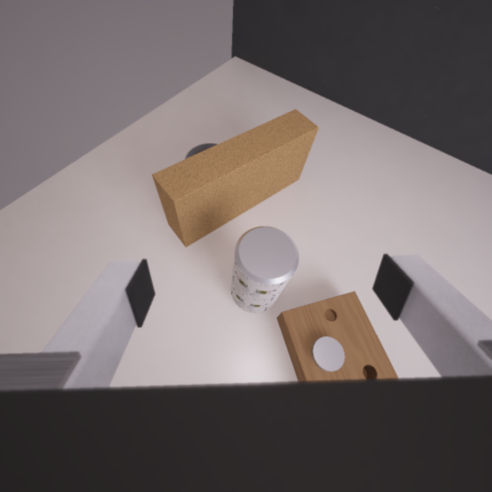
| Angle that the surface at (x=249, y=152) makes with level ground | 0° |
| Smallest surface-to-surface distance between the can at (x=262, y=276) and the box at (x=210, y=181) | 80 mm |
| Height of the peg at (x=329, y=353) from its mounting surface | 9 mm |
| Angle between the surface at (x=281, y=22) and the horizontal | 90° |
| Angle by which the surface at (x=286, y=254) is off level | 0° |
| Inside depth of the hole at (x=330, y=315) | 7 mm |
